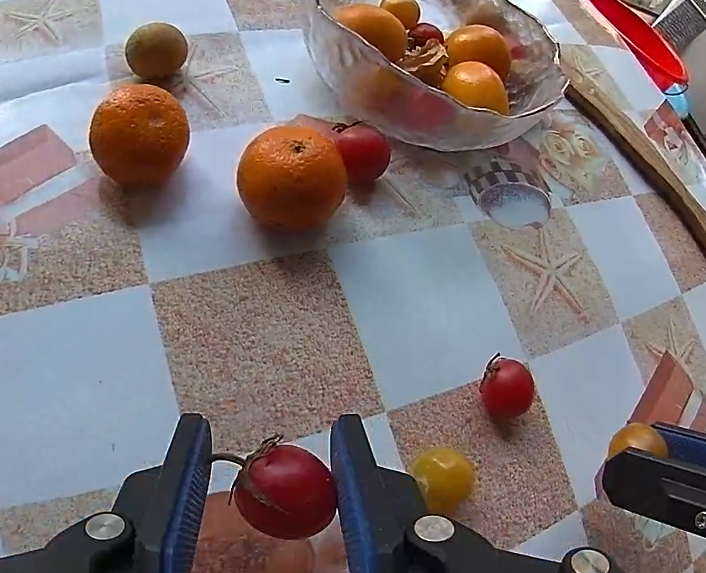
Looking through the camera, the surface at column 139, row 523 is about 77 millimeters away.
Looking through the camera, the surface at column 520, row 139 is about 259 millimeters away.
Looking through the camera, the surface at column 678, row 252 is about 268 millimeters away.
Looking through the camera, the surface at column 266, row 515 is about 104 millimeters away.
